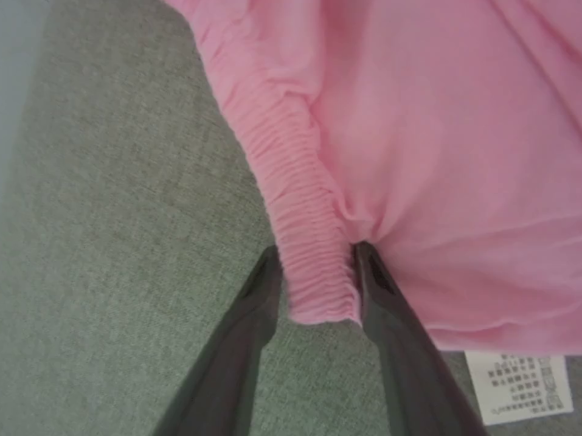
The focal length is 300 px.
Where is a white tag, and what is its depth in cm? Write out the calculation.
Pixel: (520, 383)
Opposite edges: (475, 389), (566, 374)
Apparent size = √((566 − 475)² + (389 − 374)²) = 92 px
True size ≈ 2.6 cm
Distance = focal length × true size ÷ apparent size = 300 × 2.6 ÷ 92 = 8.5 cm
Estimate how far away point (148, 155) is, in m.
0.11
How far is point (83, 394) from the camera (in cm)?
12.8
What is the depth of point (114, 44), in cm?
11.7
